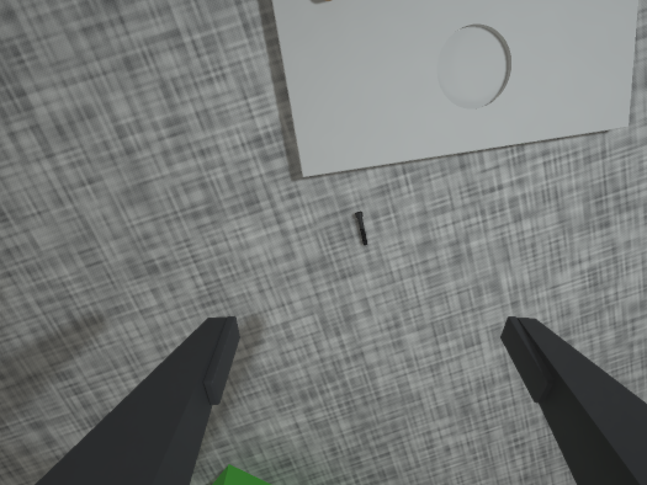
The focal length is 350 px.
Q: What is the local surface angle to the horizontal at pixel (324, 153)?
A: About 0°.
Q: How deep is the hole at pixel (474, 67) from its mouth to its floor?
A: About 0.003 metres.
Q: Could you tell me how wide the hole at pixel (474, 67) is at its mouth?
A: About 0.041 metres.
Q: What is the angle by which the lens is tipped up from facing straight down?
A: About 16°.
